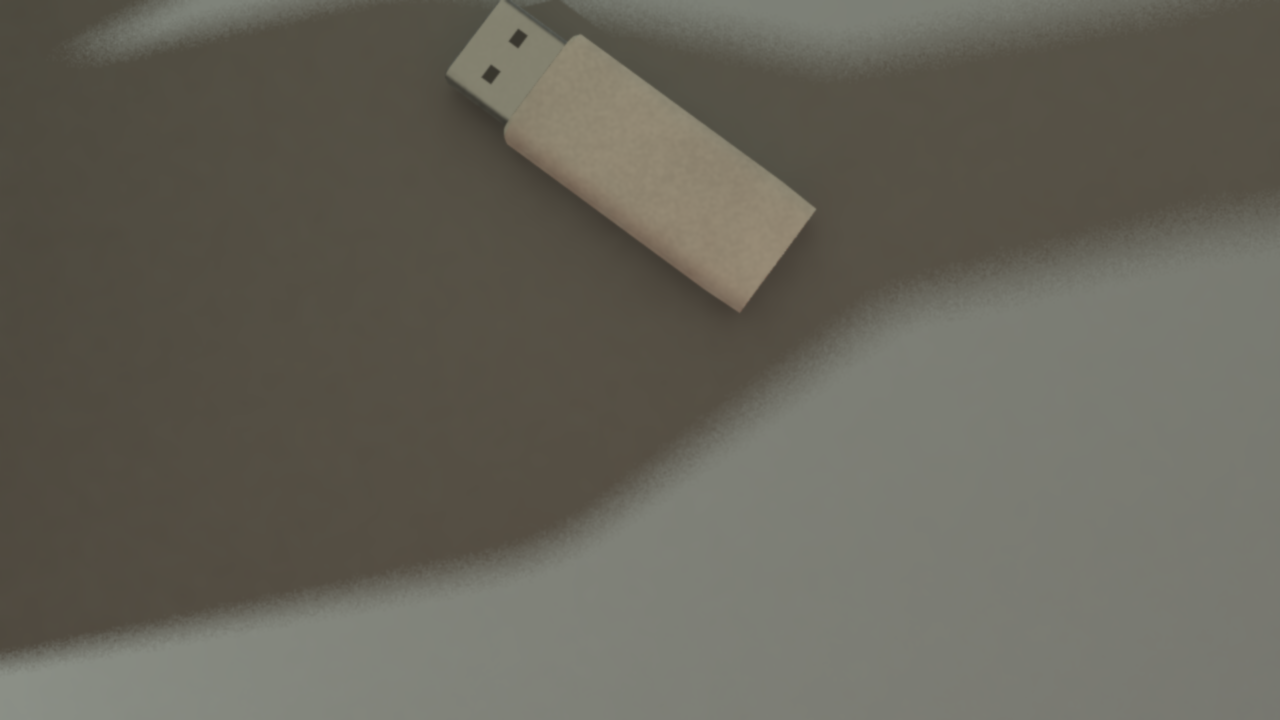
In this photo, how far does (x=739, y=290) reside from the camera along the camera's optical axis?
22.8 cm

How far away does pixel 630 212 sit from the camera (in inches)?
9.01

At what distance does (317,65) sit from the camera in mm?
240

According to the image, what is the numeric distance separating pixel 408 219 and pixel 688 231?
41 mm

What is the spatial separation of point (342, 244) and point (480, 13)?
1.53 inches

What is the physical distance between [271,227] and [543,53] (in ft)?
0.15

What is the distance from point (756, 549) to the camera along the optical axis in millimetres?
235

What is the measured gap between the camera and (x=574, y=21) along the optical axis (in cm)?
24.0

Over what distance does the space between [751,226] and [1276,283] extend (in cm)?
7.7

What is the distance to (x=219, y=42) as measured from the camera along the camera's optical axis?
0.787ft

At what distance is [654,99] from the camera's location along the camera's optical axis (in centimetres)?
23.0

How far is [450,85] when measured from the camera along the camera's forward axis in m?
0.24

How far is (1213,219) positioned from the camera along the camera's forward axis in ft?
0.78

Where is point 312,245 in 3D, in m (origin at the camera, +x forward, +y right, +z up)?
(0.238, -0.047, 0.016)

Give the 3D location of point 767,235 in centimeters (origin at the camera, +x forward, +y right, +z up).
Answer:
(22.9, 1.8, 1.7)

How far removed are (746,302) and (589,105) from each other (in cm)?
3.5

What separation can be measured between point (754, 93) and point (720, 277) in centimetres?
3.0

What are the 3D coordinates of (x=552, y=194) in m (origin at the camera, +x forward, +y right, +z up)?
(0.239, -0.013, 0.024)
